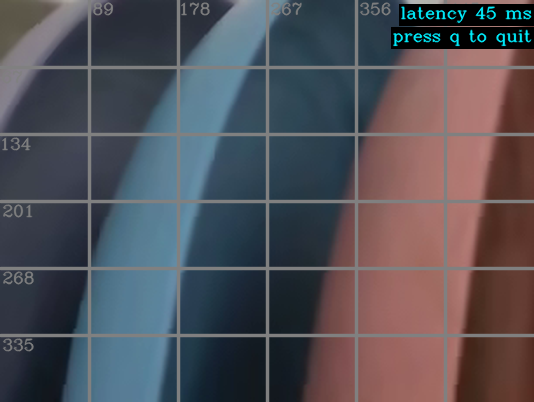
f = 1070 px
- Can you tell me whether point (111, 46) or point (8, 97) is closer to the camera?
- point (8, 97)
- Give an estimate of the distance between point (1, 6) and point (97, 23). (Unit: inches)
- ~1.4 inches
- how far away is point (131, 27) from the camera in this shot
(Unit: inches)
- ~9.0 inches
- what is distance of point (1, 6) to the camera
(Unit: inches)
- ~9.3 inches
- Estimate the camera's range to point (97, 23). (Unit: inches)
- ~8.4 inches
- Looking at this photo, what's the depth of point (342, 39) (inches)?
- ~9.6 inches
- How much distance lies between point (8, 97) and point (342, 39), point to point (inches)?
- ~3.6 inches
